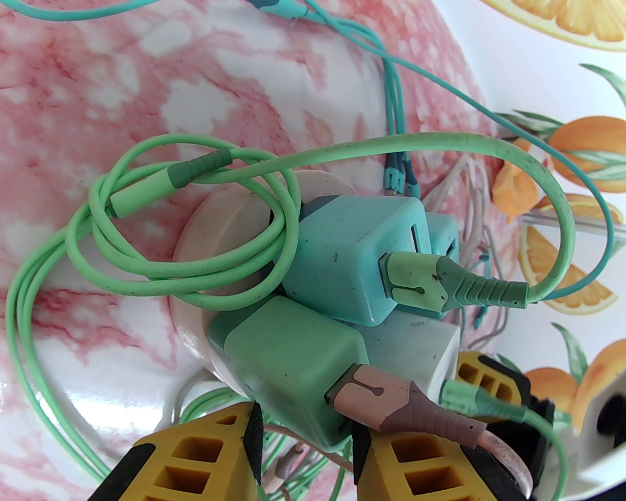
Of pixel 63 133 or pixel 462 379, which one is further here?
pixel 462 379

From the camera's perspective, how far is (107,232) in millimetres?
73

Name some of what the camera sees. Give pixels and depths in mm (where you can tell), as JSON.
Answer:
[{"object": "pink cable", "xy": [405, 405]}, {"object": "round beige socket", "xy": [230, 216], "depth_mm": 103}, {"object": "mint-green plug", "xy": [288, 362], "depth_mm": 77}]

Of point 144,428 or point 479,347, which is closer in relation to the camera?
point 144,428

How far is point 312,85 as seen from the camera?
155mm

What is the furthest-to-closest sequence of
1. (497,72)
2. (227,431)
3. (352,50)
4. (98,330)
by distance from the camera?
(497,72) → (352,50) → (98,330) → (227,431)

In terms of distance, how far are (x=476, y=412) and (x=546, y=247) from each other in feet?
2.732

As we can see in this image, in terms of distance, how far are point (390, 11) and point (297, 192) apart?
0.208m

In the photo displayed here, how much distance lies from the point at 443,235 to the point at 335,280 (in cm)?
4.8

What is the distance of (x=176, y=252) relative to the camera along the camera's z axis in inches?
4.65

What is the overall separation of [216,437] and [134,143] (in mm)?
98

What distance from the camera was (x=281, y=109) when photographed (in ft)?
0.475

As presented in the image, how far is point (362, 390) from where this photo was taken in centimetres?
7.2

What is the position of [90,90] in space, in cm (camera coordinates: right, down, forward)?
(-7.4, -5.6, 8.5)

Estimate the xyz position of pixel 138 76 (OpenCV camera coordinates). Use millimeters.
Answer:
(-61, -65, 96)

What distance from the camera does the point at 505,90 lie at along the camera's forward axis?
1.225ft

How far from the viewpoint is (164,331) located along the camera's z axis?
12.1 cm

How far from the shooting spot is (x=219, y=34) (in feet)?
0.375
